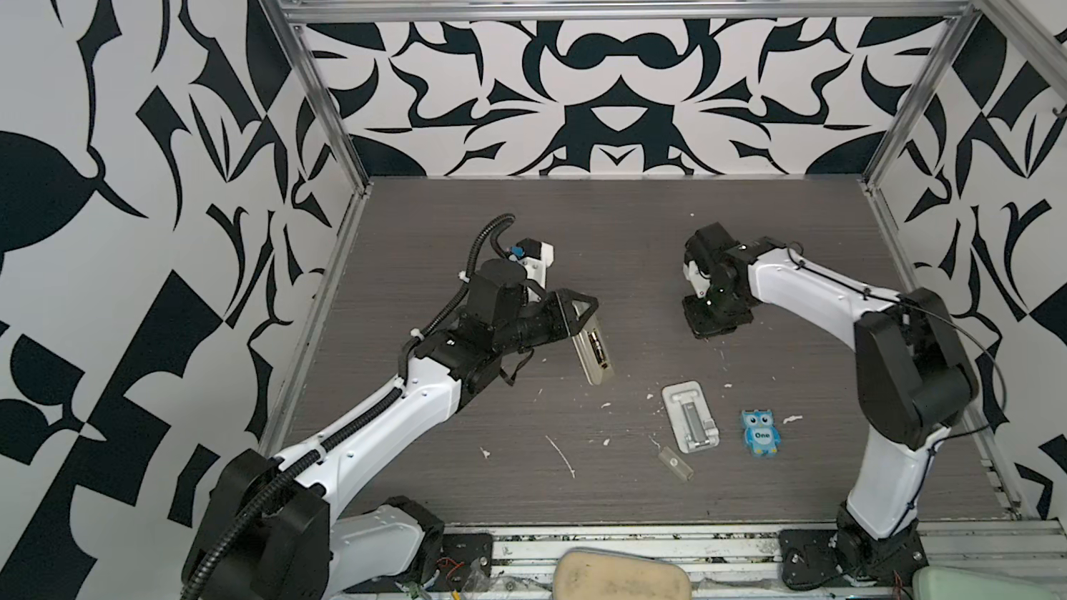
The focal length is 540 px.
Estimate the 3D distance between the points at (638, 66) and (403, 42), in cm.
44.9
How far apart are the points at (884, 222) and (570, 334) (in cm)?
86.3
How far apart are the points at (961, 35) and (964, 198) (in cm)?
29.3
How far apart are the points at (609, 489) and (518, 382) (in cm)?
25.5
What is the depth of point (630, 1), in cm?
94.8
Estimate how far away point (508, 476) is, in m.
0.843
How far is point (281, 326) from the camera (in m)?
0.972
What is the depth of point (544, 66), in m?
1.069
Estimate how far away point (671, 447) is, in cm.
85.3
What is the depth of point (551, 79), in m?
1.088
